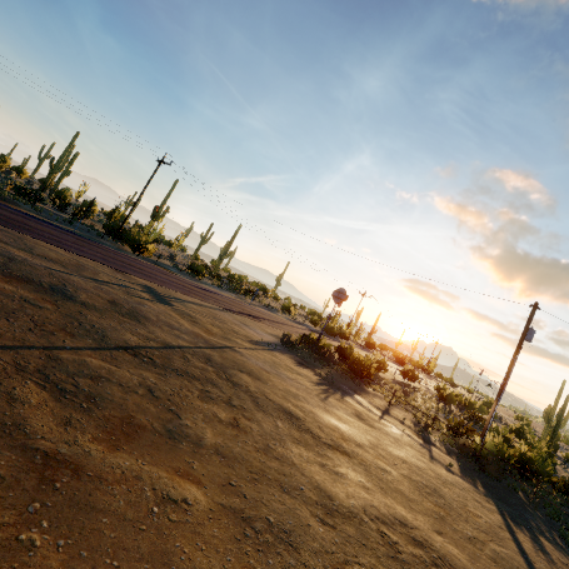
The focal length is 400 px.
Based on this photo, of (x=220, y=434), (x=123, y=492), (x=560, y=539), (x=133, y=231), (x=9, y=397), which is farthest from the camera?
(x=133, y=231)

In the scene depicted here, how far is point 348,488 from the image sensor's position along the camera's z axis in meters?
8.91

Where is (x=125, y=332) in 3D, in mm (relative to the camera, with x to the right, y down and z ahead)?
(-4382, 1265, 11978)

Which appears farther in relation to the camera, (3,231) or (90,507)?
(3,231)

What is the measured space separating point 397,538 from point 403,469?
15.3 feet

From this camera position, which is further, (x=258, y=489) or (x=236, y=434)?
(x=236, y=434)

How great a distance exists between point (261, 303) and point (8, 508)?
44641mm

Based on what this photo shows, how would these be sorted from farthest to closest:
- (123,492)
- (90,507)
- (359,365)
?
1. (359,365)
2. (123,492)
3. (90,507)

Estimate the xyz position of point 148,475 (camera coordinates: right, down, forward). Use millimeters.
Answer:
(-1871, 2659, 6190)

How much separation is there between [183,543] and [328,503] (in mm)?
3460

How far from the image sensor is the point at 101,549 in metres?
4.65

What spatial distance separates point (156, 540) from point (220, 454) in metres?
2.75

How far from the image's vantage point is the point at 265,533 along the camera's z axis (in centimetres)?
616

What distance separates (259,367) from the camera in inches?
607

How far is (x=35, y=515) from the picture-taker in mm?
4679

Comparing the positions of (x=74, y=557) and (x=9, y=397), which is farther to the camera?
(x=9, y=397)

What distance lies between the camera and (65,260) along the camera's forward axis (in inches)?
656

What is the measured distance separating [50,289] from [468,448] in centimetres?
1802

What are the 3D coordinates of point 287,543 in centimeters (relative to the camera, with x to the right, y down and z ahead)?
(9, 364, 614)

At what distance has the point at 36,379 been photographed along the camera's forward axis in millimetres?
7336

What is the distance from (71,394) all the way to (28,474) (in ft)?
7.65

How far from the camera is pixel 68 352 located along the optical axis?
8.97m

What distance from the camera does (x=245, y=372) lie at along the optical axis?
13849 millimetres
